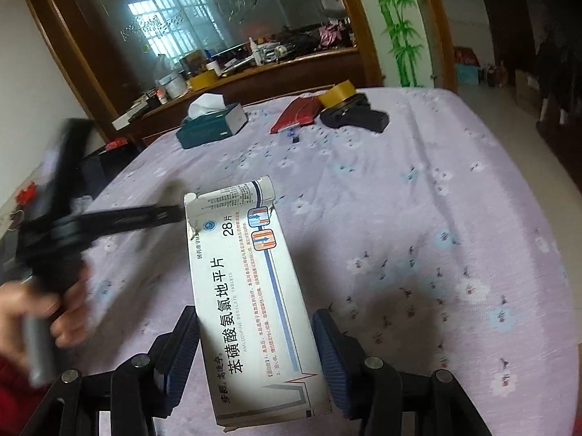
Q: How far does the white medicine carton at column 264, row 375 lie from the point of view of this shot?
A: 9.6 cm
Q: Would the white medicine carton at column 264, row 375 go between two walls 2 cm apart? True or false?
A: false
